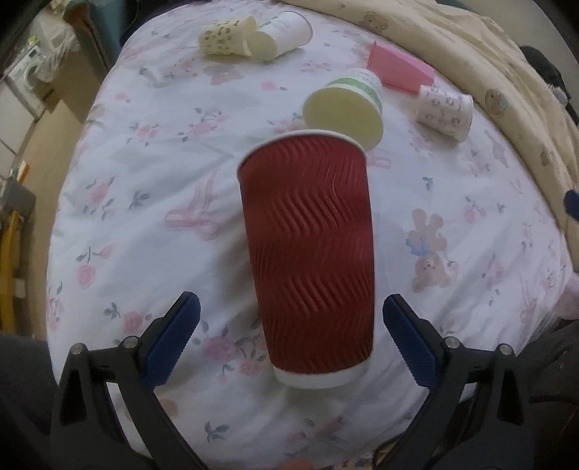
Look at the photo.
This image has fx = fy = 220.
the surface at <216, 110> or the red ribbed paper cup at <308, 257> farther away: The surface at <216, 110>
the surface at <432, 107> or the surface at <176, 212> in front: The surface at <176, 212>
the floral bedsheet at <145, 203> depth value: 0.165 metres
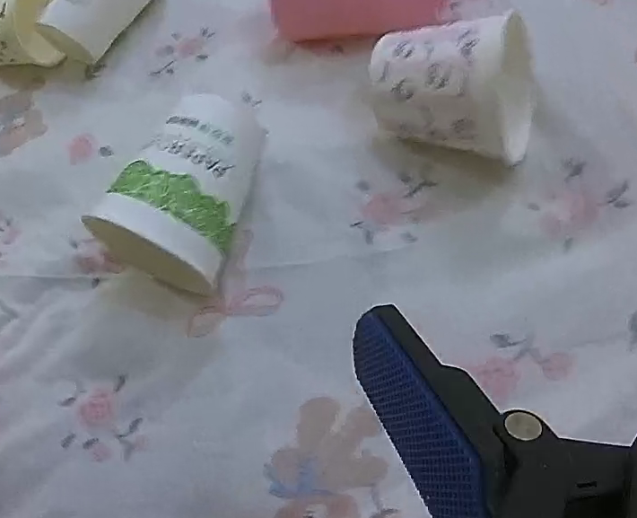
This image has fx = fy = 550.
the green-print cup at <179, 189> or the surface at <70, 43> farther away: The surface at <70, 43>
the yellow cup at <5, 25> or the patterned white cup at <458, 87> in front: The patterned white cup
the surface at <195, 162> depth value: 0.242 metres
